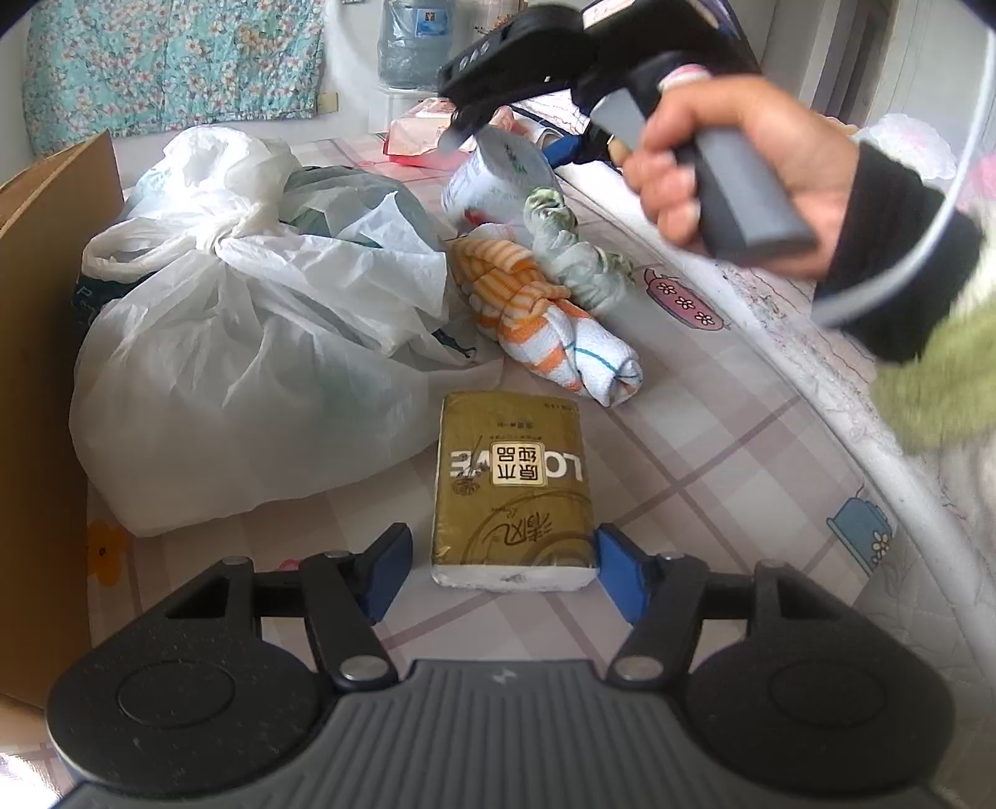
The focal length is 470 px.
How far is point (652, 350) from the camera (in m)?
0.256
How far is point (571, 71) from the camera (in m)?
0.165
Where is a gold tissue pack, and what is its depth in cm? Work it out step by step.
Position in the image: (514, 492)
Endpoints: (435, 490), (589, 490)
Span in the image = 589 - 435 = 154 px
True span ≈ 5.2 cm
Depth = focal length * true span / span in the image = 470 * 5.2 / 154 = 15.9 cm
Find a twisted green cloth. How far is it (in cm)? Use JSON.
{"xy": [573, 256], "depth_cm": 23.2}
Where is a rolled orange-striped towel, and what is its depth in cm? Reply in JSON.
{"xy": [536, 312], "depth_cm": 20.8}
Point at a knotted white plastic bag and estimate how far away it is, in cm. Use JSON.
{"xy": [249, 330], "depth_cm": 13.9}
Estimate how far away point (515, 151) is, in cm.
26.6
